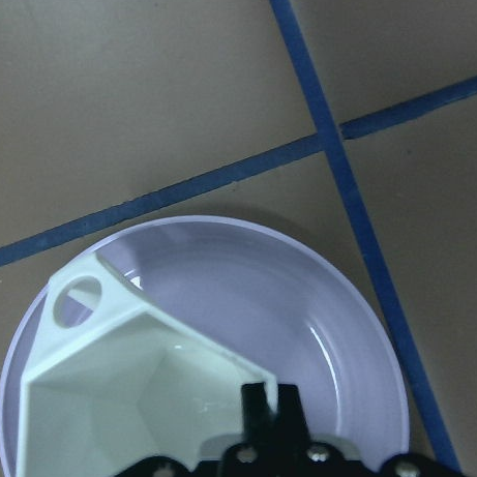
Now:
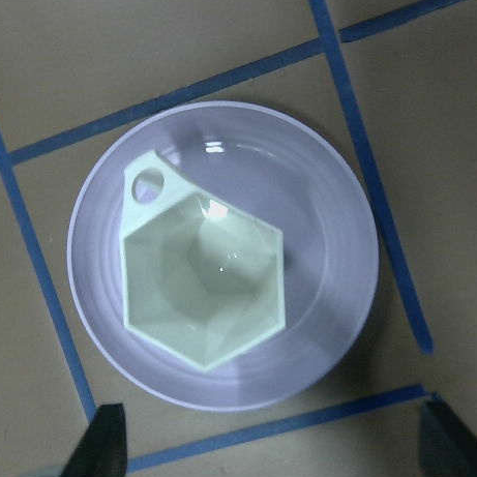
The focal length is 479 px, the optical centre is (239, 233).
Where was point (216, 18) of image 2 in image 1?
[192, 111]
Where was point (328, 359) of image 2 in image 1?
out of view
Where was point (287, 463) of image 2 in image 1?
out of view
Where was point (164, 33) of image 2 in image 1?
[128, 129]
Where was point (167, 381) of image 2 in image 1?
out of view
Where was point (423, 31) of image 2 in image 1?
[442, 125]
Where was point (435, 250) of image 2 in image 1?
[474, 395]
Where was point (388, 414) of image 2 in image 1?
out of view
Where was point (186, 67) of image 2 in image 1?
[155, 169]
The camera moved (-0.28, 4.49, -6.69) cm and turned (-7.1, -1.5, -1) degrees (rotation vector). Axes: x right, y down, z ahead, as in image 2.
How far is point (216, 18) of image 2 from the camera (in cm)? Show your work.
Match in image 1: (192, 111)
Lens distortion: small
Corrected for the turn = (192, 111) rotated by (7.1, 1.5, 1) degrees = (206, 45)
Disparity in y = 45 - 18 = 27 px
Pixels from centre = 45 - 233 = -188 px
Depth = (focal length * move down - pixels from centre * move ahead) / disparity = (479 * 4.49 - (-188) * (-6.69)) / 27 = (2150.71 - 1257.72) / 27 = 892.99 / 27 = 33.1 cm
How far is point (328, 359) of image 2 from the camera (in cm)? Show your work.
Match in image 1: out of view, so can't triangulate
Depth ≈ 31.8 cm
